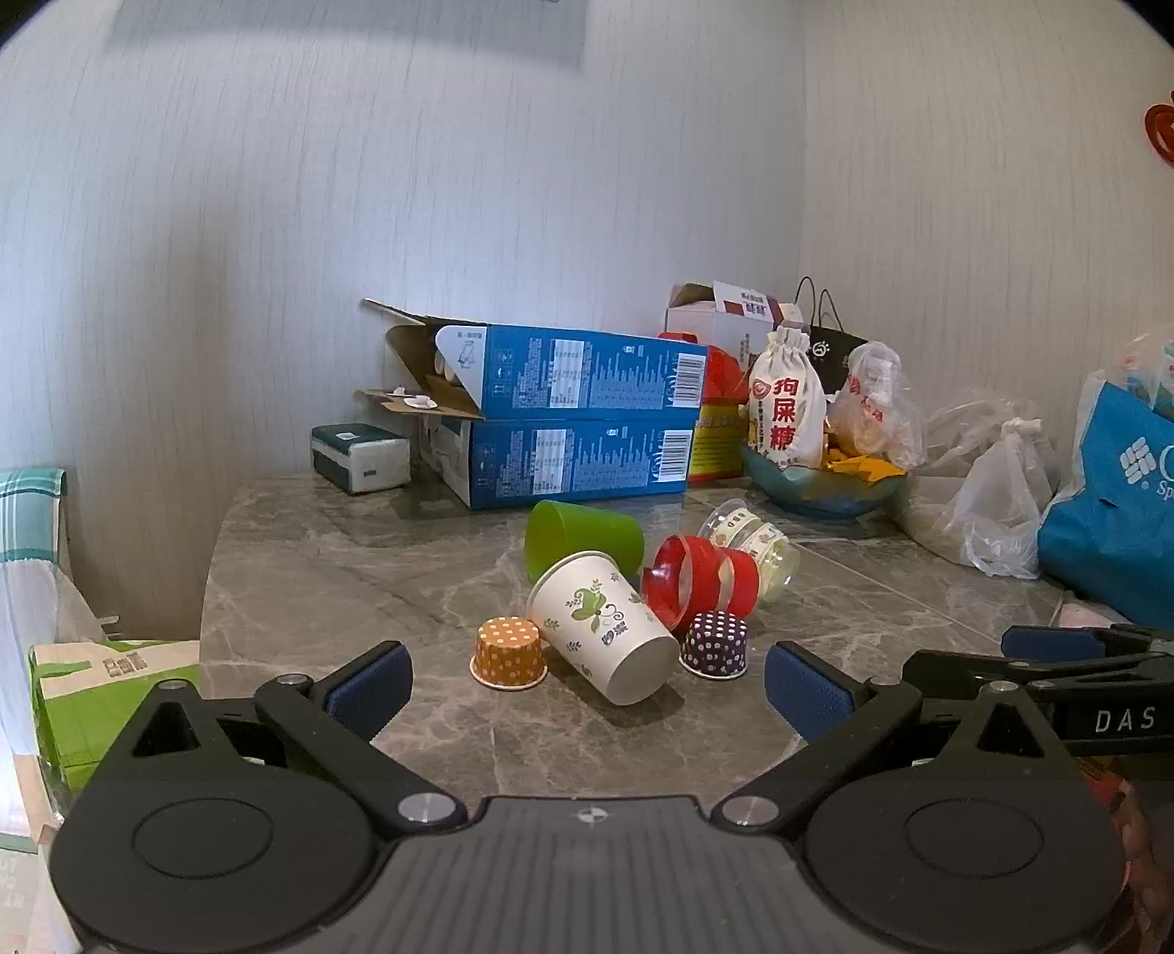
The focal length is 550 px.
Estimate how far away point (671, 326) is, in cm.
96.5
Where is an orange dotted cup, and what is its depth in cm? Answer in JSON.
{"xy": [508, 652], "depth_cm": 31.5}
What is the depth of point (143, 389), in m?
0.54
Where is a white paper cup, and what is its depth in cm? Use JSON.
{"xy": [606, 624], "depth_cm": 30.4}
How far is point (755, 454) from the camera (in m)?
0.68
